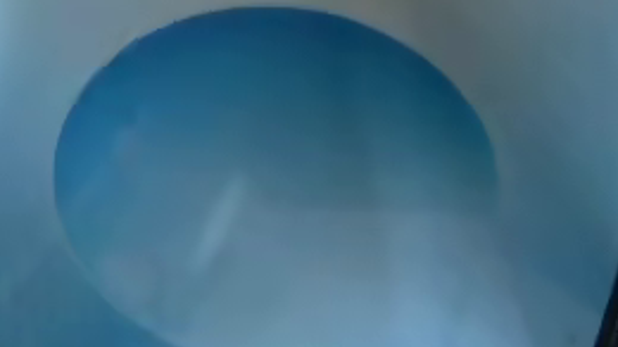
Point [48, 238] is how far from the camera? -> Roughly 8.9 centimeters.
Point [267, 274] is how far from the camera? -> Roughly 9.1 centimeters.
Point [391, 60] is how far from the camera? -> Roughly 7.6 centimeters.
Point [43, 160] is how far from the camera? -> Roughly 8.2 centimeters.
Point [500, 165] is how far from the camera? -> Roughly 8.2 centimeters.
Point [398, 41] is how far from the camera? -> Roughly 7.4 centimeters.
